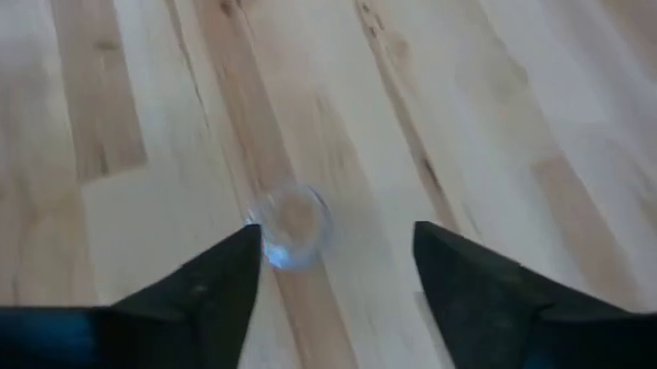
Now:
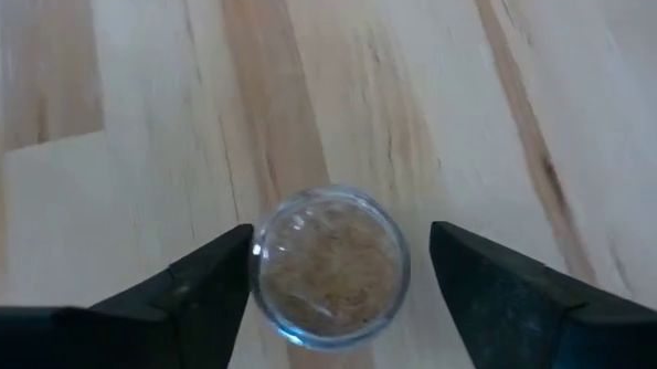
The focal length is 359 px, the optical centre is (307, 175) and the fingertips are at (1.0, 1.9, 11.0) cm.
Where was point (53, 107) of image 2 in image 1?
[109, 149]
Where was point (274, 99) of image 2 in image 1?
[257, 137]
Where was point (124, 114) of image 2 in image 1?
[159, 150]
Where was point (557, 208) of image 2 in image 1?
[434, 189]
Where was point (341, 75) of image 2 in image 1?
[299, 119]
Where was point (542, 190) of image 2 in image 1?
[424, 178]
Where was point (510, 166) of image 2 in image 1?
[404, 165]
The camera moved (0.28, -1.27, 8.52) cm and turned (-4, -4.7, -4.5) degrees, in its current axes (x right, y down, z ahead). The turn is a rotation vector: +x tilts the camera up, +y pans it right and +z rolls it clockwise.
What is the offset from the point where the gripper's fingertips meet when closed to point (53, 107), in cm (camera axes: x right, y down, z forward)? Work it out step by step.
Match in image 1: (109, 149)
Lens distortion: small
Without the rotation = (109, 149) rotated by (4, 4.7, 4.5) degrees = (148, 111)
Parallax in x = 148 - 53 = 95 px
Pixels from centre = 148 - 307 = -159 px
Depth = (focal length * move right - pixels from centre * move ahead) / parallax = (359 * 0.28 - (-159) * 8.52) / 95 = (100.52 - (-1354.68)) / 95 = 1455.2 / 95 = 15.3 cm
Right of the camera ≈ -11.0 cm
Down from the camera ≈ -2.9 cm
Offset = (right, down, depth) - fingertips = (-11.0, -2.9, 15.3) - (1.0, 1.9, 11.0) = (-12.0, -4.8, 4.3) cm
Is that point where the fingertips would close? no
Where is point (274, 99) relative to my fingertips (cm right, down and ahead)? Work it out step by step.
Match in image 1: (257, 137)
Lens distortion: small
Without the rotation = (257, 137) rotated by (4, 4.7, 4.5) degrees = (290, 109)
Parallax in x = 290 - 274 = 16 px
Pixels from centre = 290 - 307 = -17 px
Depth = (focal length * move right - pixels from centre * move ahead) / parallax = (359 * 0.28 - (-17) * 8.52) / 16 = (100.52 - (-144.84)) / 16 = 245.36 / 16 = 15.3 cm
Right of the camera = (x - centre x) * depth / focal length = (274 - 307) * 15.3 / 359 = -1.4 cm
Down from the camera = (y - centre y) * depth / focal length = (99 - 175) * 15.3 / 359 = -3.2 cm
Offset = (right, down, depth) - fingertips = (-1.4, -3.2, 15.3) - (1.0, 1.9, 11.0) = (-2.4, -5.1, 4.3) cm
Is that point where the fingertips would close? no
